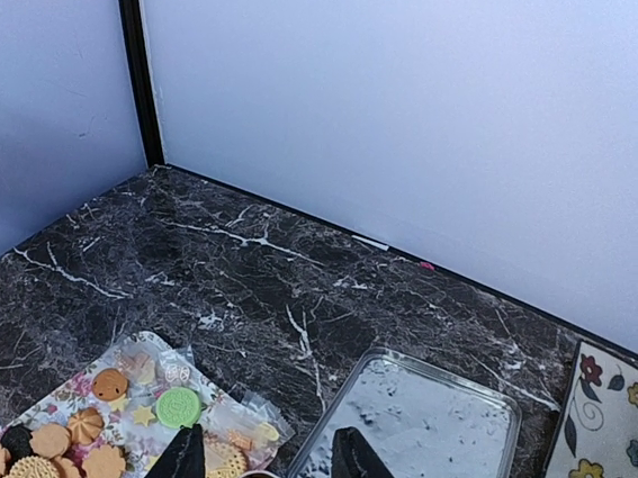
[request] Splitting the image down the middle and listing items per half, on which half's list, left or right, does the floral tray at (141,442) not appear?
[reply] Right.
[request] Which way do you tap the green round cookie at (179,405), left or right in this view, to close the gap between it and the tan cookie at (51,439)?
[reply] Left.
[request] To slide the floral tray at (141,442) away from the centre of the photo, which side of it should I push, right or left?
[reply] Right.
[request] After a left-right flip of the picture, where would the tan cookie at (51,439) sit relative to the green round cookie at (179,405): right or left?
[reply] Right.
